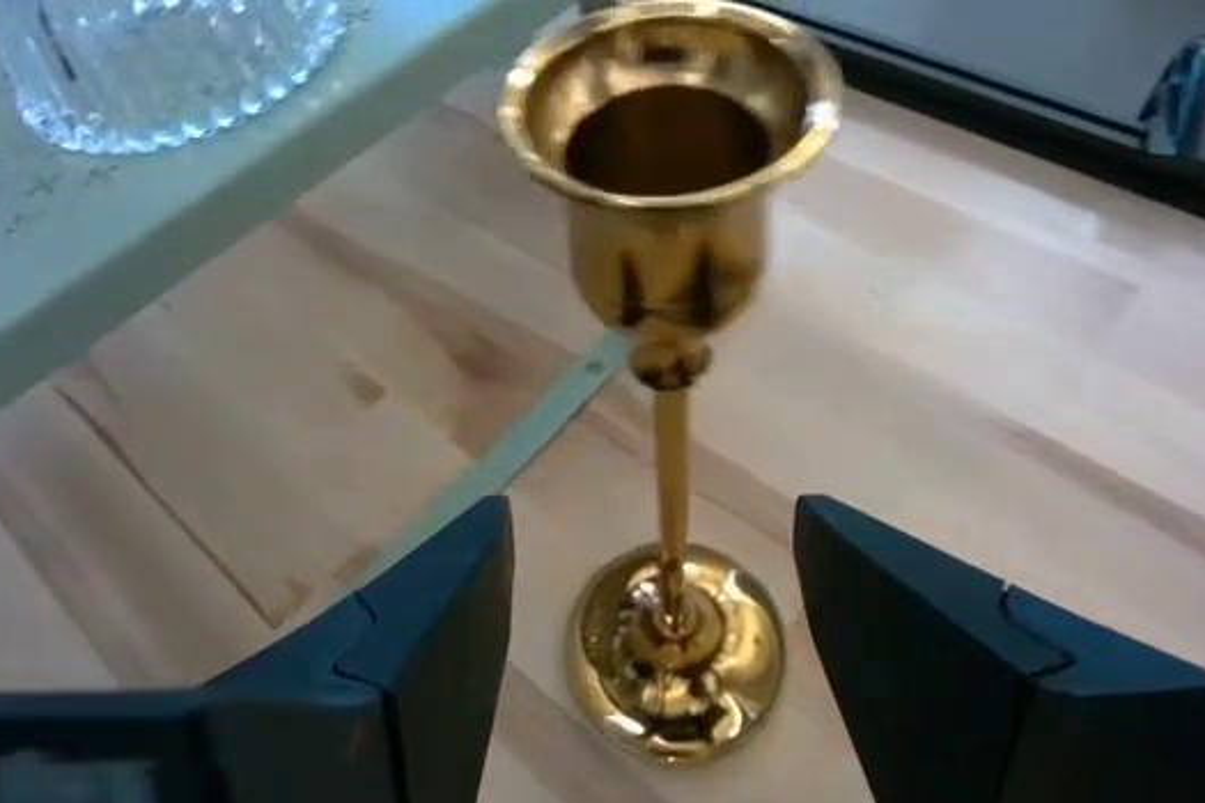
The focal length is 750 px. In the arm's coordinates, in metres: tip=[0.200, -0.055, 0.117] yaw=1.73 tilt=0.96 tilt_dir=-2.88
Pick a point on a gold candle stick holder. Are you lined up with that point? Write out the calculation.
Gold candle stick holder: pixel (669, 274)
Spot straight below the gripper: (696, 722)
Gap right in the image: about 0.003 m
Gap up in the image: about 0.012 m
Image right, in the arm's axes = (cos(yaw), sin(yaw)) = (cos(1.73), sin(1.73)) = (-0.159, 0.987)
Image up, in the arm's axes = (-sin(yaw), cos(yaw)) = (-0.987, -0.159)
Move = gap right * image right + gap up * image up = 0.003 * (-0.159, 0.987) + 0.012 * (-0.987, -0.159) = (-0.012, 0.001) m
Goal = tip + move = (0.200, -0.055) + (-0.012, 0.001) = (0.188, -0.054) m
Length of the move = sqrt((-0.012)^2 + 0.001^2) = 0.012 m
Lined up (within 0.02 m)? 0.012 < 0.02, so yes
